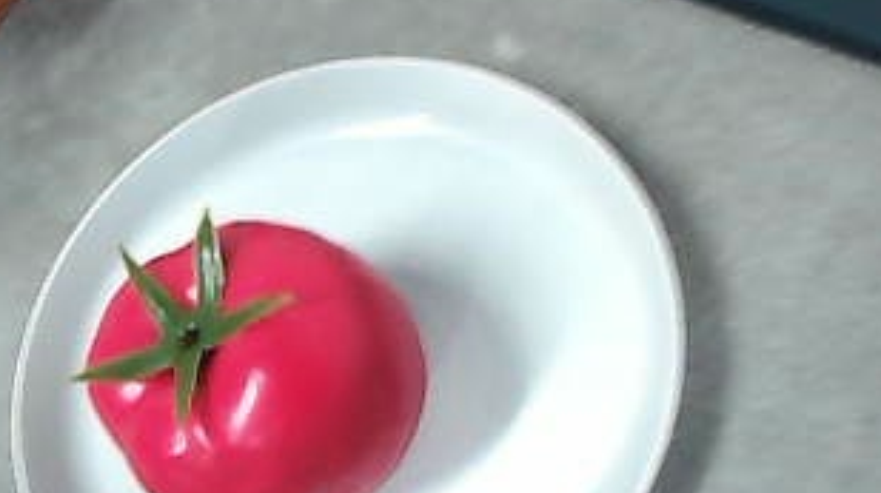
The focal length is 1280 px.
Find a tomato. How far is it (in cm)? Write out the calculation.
Location: (258, 363)
Opposite edges: (103, 319), (410, 434)
Span in the image = sqrt((410 - 103)^2 + (434 - 319)^2) = 328 px
True span: about 8.1 cm
Distance from the camera = focal length * true span / span in the image = 1280 * 8.1 / 328 = 31.6 cm
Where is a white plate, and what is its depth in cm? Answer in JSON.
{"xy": [517, 235], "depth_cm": 35.1}
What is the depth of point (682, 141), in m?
0.348
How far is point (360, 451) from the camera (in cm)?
30.2
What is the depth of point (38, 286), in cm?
41.3
